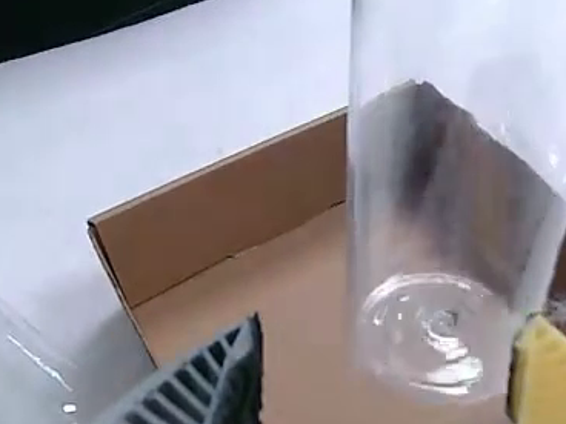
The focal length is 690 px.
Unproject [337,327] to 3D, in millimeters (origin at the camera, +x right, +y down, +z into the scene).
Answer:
(23, 48, 287)

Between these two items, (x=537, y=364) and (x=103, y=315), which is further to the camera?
(x=103, y=315)

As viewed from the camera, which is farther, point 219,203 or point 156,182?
point 156,182

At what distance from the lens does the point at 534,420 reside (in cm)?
10.0

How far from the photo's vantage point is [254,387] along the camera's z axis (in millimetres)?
120

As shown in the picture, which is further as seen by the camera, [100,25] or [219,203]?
[100,25]

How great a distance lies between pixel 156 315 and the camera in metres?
0.30

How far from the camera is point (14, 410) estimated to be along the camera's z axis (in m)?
0.28

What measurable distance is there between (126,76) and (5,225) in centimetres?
13.1

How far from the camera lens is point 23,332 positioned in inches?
11.87

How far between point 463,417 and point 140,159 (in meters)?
0.22

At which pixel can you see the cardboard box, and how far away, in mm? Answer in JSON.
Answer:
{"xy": [205, 214], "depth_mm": 297}

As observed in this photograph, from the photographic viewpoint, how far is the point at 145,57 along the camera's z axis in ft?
1.47

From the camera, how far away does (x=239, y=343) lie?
0.397 ft

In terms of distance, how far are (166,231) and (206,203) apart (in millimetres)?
20

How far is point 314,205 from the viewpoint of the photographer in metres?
0.33

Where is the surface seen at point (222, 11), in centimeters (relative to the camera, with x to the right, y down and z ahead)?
(-4.2, -13.9, 48.1)

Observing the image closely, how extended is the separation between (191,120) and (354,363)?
0.608 feet

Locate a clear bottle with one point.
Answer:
[488, 122]
